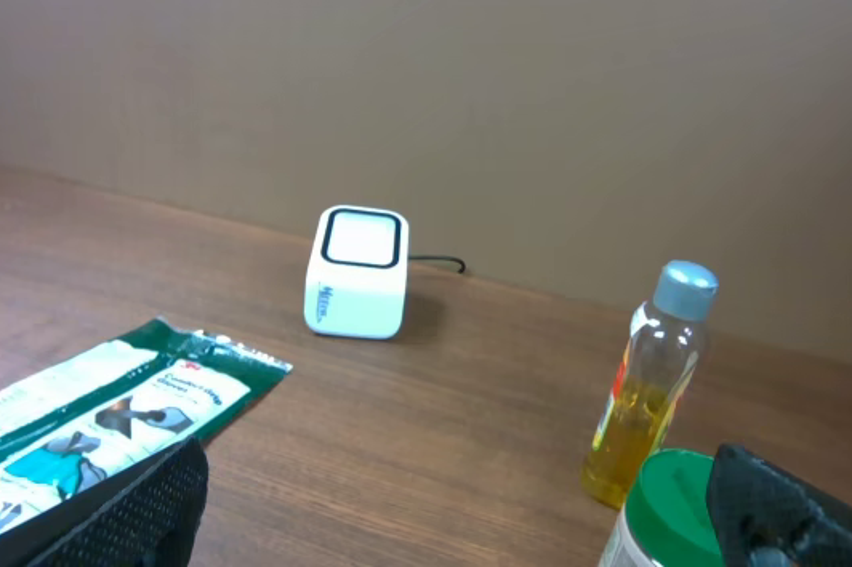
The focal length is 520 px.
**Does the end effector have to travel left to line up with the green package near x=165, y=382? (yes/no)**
Yes.

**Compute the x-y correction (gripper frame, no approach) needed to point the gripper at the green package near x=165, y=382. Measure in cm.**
You'd move 21.1 cm to the left and 15.1 cm down.

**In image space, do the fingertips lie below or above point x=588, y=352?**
The fingertips appear below point x=588, y=352 in the photo.

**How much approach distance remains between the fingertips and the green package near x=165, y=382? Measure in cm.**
23.2 cm in the pointing direction.

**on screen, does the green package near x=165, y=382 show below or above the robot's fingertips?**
The green package near x=165, y=382 appears above the robot's fingertips in the 2D image.

